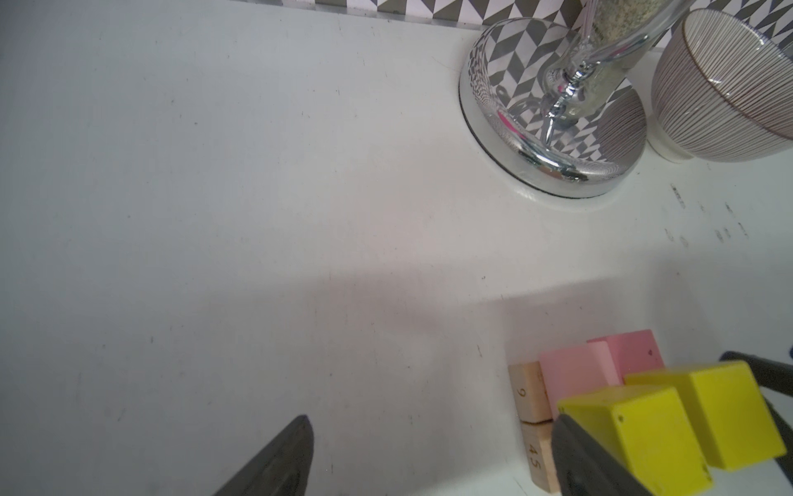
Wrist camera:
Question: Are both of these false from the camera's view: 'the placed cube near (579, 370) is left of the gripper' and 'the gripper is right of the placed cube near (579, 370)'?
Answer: yes

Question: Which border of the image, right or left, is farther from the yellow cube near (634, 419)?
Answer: left

